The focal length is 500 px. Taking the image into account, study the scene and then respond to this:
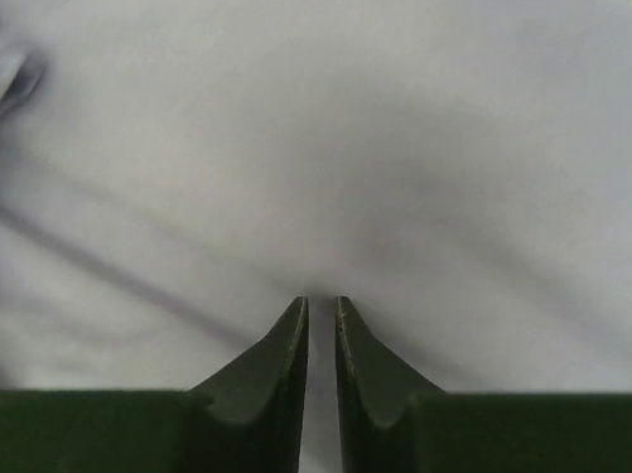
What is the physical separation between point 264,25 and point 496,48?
7.0 centimetres

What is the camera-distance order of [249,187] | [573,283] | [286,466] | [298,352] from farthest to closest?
1. [249,187]
2. [573,283]
3. [298,352]
4. [286,466]

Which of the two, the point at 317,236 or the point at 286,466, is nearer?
the point at 286,466

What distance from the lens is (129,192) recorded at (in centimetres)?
16.8

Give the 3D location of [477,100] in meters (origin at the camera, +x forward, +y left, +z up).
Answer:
(0.141, -0.046, 0.039)

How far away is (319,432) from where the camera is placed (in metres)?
0.158

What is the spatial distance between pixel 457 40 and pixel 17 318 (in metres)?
0.174

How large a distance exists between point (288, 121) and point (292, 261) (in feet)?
0.143

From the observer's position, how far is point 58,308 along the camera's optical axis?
0.174 metres

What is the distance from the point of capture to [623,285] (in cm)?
13.5

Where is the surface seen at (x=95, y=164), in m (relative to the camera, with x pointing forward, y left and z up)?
(0.170, 0.075, 0.024)

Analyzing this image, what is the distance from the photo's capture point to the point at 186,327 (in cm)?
16.6

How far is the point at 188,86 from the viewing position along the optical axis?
16.1 cm

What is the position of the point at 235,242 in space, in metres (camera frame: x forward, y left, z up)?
(0.161, 0.026, -0.002)

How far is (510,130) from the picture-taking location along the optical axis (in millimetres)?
140

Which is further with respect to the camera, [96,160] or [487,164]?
[96,160]

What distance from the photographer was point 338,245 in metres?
0.153

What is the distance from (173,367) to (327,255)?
6.6cm

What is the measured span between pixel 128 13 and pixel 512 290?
0.494ft

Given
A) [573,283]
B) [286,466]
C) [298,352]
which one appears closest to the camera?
[286,466]

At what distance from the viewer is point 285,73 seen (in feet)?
0.503

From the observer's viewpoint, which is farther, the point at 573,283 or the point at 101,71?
the point at 101,71
